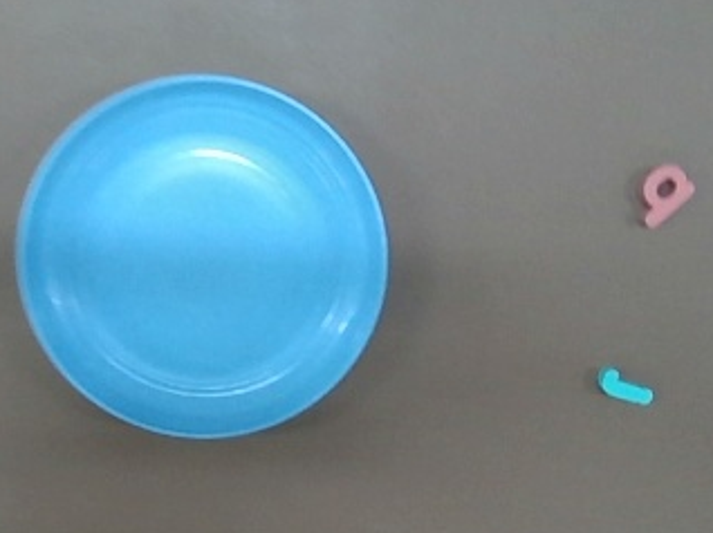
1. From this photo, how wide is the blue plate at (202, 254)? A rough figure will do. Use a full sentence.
Width-wise, the blue plate at (202, 254) comes in at 0.20 meters.
